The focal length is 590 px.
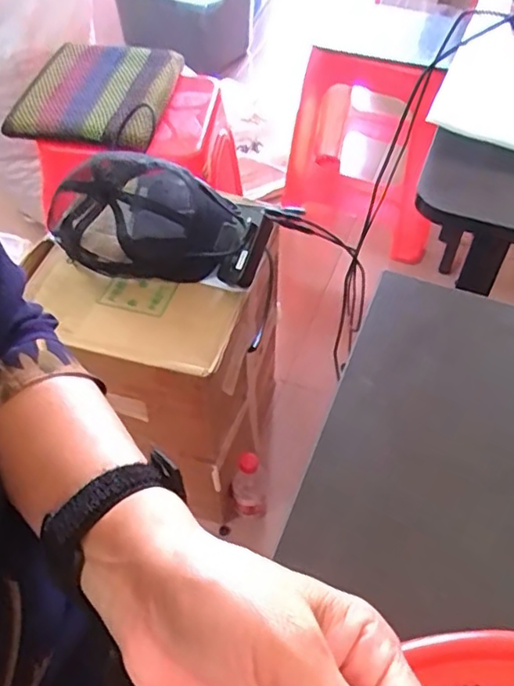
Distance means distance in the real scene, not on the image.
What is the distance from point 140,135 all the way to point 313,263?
0.550 metres

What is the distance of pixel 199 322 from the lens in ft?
2.530

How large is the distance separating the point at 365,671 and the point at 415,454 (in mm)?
179

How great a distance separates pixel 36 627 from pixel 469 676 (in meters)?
0.217

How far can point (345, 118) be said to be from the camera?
154.1 cm

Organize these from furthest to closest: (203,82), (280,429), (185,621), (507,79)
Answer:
(280,429)
(203,82)
(507,79)
(185,621)

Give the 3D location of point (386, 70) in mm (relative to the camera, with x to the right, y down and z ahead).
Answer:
(251, -522, 1145)

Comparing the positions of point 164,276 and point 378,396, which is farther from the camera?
point 164,276

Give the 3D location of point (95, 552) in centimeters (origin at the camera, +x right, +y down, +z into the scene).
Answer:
(-6.3, 8.3, 23.4)

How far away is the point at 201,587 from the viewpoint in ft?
0.636

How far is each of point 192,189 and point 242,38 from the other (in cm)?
130.0

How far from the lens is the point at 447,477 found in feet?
1.121

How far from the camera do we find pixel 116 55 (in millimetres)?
1077

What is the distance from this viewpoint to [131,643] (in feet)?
0.688

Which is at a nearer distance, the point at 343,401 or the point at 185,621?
the point at 185,621

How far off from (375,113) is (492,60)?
776mm

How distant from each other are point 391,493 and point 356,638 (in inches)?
5.99

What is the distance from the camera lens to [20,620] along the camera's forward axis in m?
0.299

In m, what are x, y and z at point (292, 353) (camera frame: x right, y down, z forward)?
(0.094, 0.028, 1.542)

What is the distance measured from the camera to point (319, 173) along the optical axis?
1.455 meters

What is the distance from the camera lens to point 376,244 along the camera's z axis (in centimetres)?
140.5

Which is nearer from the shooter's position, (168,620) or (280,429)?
(168,620)

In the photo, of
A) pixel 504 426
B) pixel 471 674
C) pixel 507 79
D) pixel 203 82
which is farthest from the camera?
pixel 203 82
